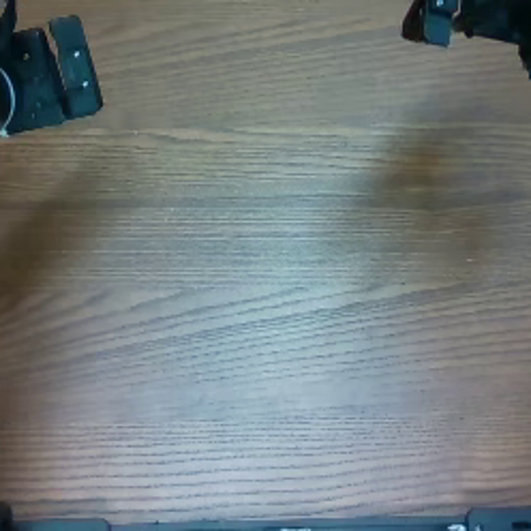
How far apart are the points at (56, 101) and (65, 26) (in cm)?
5.4
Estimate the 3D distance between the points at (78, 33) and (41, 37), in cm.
3.2
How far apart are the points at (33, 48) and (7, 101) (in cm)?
4.4
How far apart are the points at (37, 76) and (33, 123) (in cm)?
3.2
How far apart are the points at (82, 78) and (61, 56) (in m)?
0.02
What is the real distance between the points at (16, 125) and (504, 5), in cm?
33.1
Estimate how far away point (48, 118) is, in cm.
64.9
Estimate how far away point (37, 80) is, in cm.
64.4
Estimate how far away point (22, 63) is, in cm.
64.2
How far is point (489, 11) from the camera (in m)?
0.63
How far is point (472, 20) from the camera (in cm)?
62.9
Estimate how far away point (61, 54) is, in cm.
65.9
